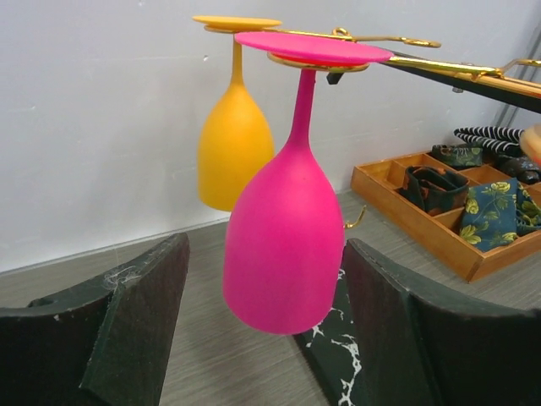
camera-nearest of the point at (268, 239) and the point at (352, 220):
The point at (268, 239)
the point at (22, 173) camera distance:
37.6 centimetres
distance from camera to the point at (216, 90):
43.3 centimetres
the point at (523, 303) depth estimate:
41.5 centimetres
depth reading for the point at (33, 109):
34.9 centimetres
